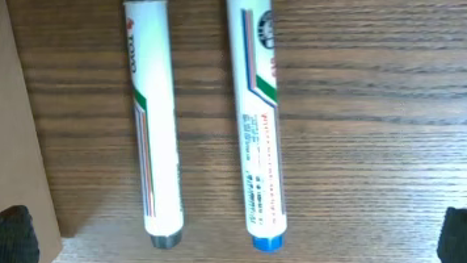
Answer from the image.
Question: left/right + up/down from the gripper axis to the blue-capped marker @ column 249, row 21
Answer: right by 0.3 cm / up by 2.7 cm

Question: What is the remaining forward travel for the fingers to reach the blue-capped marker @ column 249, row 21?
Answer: 6.7 cm

